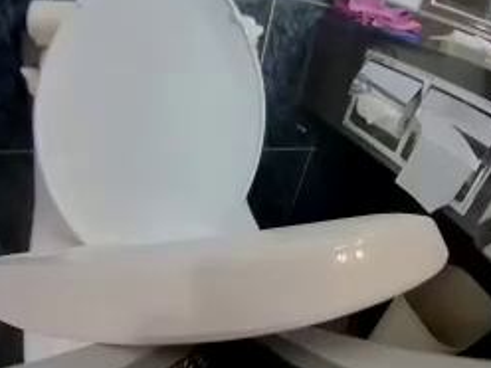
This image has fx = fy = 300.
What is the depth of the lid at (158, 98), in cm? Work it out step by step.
Physical span ≈ 33.7 cm
Endpoints: (38, 98), (262, 98)
Apparent span = 262 - 38 = 224 px
Distance = focal length × physical span / apparent span = 300 × 33.7 / 224 = 45.1 cm
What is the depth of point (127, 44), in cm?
39.6
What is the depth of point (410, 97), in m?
0.458
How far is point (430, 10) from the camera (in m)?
0.725
